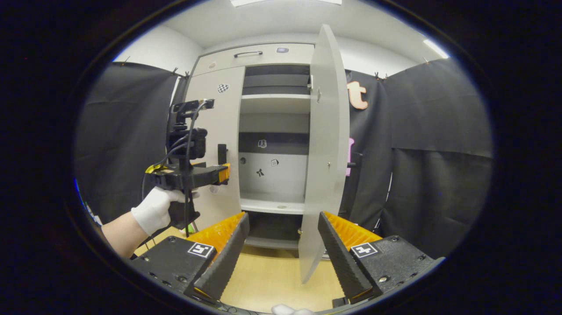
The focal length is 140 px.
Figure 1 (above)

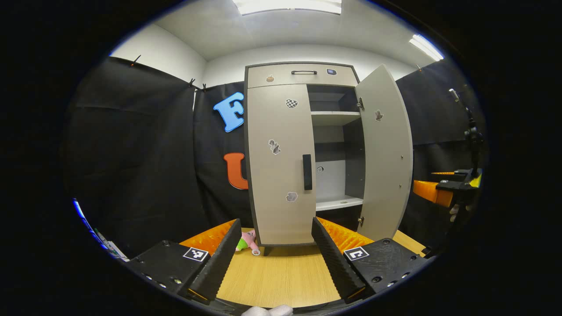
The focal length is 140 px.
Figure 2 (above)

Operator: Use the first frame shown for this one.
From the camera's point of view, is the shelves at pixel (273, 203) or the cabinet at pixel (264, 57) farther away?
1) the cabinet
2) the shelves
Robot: 2
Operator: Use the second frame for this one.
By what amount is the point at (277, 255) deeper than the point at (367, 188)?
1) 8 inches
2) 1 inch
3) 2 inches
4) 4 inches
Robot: 4
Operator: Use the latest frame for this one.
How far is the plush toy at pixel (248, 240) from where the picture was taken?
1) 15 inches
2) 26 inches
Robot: 2
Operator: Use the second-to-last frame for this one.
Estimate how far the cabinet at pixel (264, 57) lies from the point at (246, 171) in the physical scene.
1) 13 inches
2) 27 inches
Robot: 2
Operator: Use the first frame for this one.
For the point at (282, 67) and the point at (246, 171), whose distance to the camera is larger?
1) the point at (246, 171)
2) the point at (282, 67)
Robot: 1
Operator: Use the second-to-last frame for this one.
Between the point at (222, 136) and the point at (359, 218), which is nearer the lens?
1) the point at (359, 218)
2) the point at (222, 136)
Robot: 2
